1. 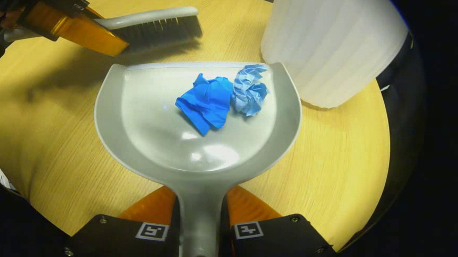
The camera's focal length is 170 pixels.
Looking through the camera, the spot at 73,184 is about 0.125 m away.
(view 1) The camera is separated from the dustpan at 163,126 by 0.157 m.
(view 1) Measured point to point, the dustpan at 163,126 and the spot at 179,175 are 0.056 m apart.
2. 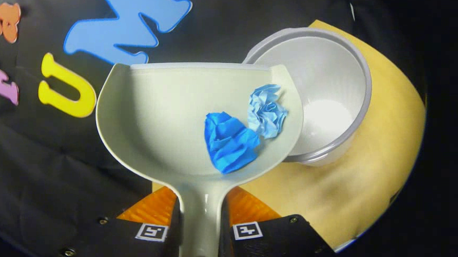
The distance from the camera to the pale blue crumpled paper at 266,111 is 0.163 m.
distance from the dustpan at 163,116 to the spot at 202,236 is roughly 0.121 m
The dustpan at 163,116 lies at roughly 0.153 m from the camera.
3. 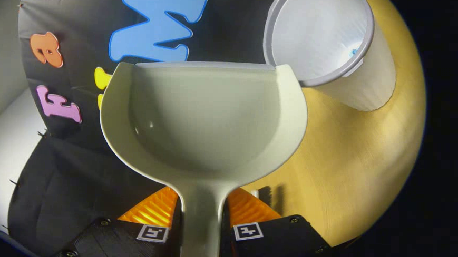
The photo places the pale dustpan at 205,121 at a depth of 0.154 m.
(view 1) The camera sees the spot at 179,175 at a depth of 0.135 m.
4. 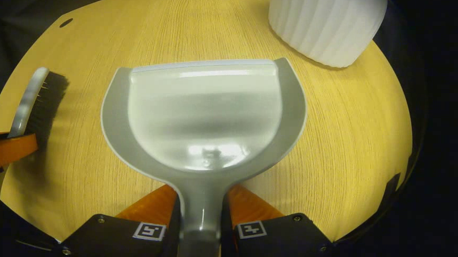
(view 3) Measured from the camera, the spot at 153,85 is 0.153 m away.
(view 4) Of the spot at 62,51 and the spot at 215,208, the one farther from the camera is the spot at 62,51.
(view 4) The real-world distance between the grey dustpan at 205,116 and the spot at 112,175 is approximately 0.132 m.
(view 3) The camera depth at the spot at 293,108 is 0.149 m.
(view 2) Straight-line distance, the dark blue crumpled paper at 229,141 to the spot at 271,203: 0.328 m.
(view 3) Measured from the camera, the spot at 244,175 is 0.128 m away.
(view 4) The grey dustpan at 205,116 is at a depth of 0.170 m.
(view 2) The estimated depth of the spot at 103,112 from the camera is 0.122 m.
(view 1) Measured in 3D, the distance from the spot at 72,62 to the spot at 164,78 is 0.191 m.
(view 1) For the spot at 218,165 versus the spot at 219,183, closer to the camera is the spot at 219,183.
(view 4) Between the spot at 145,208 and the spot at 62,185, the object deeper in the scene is the spot at 62,185.
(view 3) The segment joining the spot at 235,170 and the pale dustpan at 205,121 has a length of 0.055 m.
